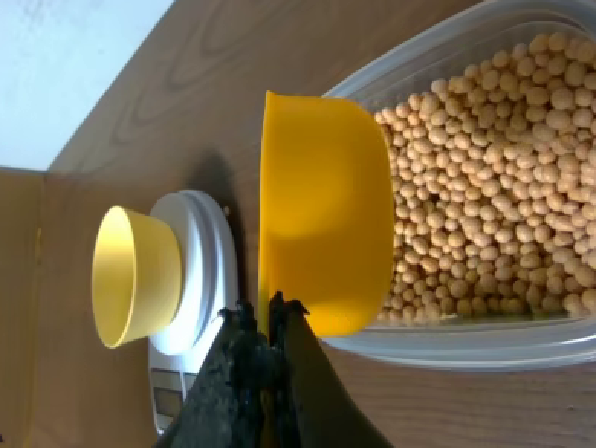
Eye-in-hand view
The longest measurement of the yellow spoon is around 0.058 m.
